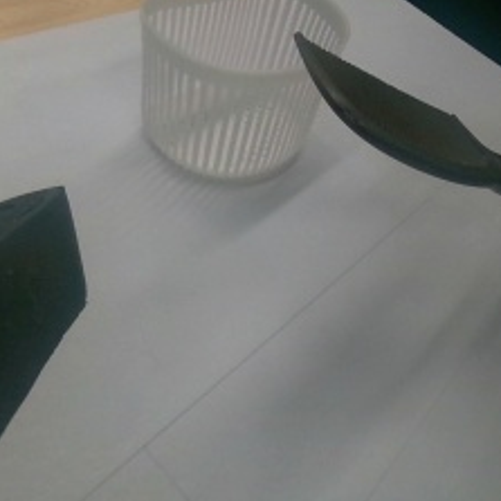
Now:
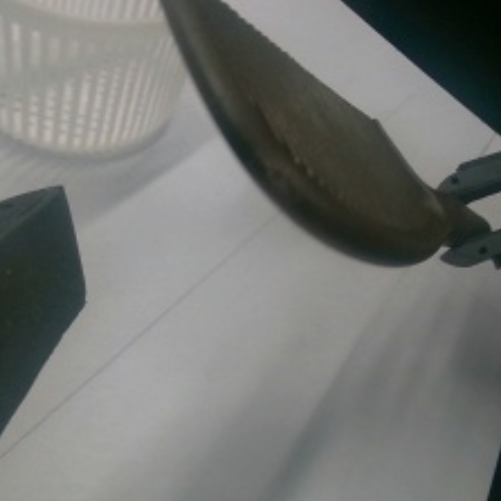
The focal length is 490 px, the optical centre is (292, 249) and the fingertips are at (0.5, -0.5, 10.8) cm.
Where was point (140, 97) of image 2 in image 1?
[276, 130]
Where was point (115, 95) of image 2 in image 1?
[256, 130]
